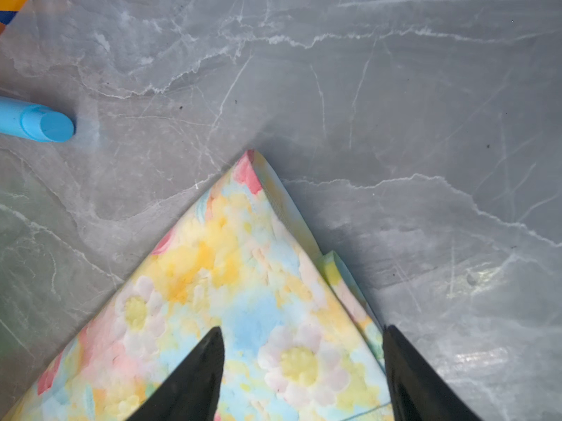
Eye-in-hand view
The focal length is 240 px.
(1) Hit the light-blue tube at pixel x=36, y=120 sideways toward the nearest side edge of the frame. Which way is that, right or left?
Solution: left
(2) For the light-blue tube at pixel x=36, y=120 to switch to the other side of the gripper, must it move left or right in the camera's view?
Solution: right
